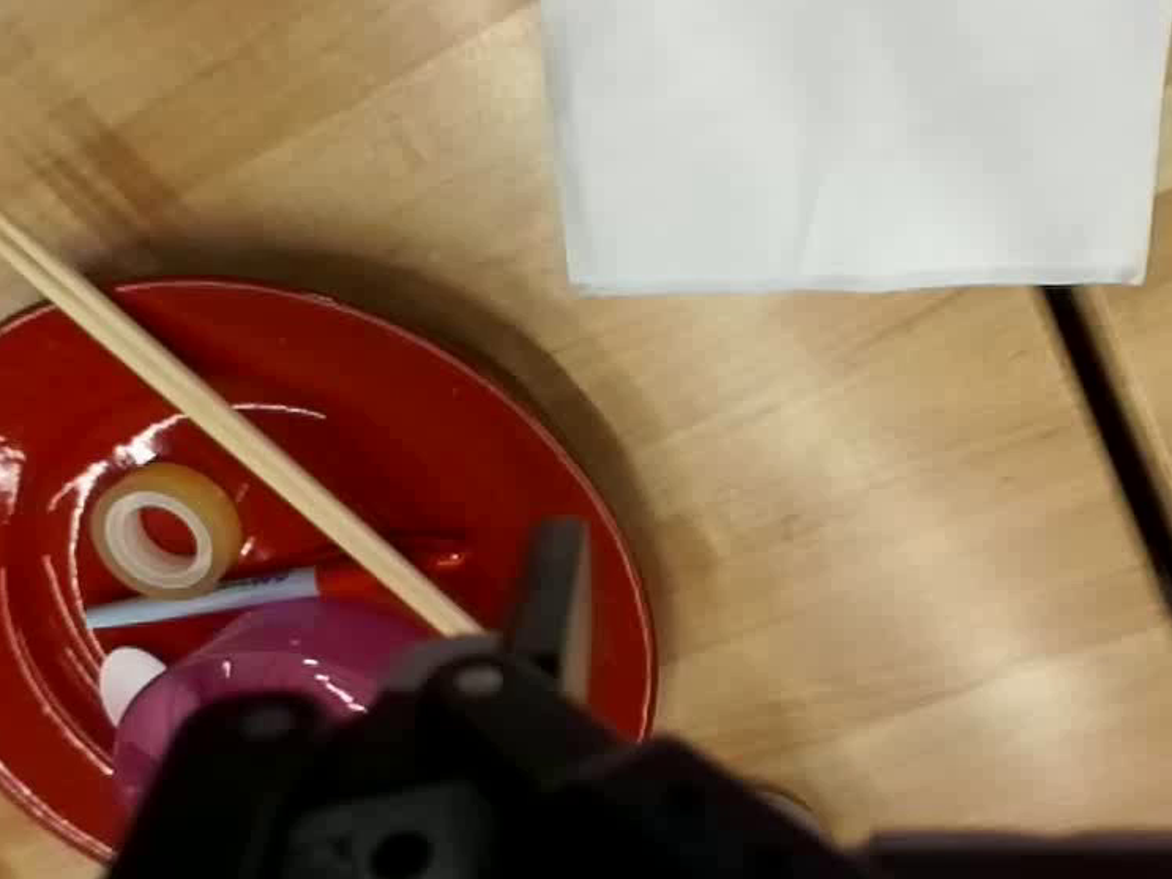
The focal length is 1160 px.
[request] Is the width of the tape roll at x=163, y=575 smaller than 3.1 cm?
[1] No [2] Yes
[reply] [1]
[request] For the red plate at x=37, y=420 to end up horizontally centred in the image, which way sideways does it need to move?
[1] right [2] left
[reply] [1]
[request] With the tape roll at x=163, y=575 as the fixed target, is the red plate at x=37, y=420 moved down or up in the image?
[1] up [2] down
[reply] [2]
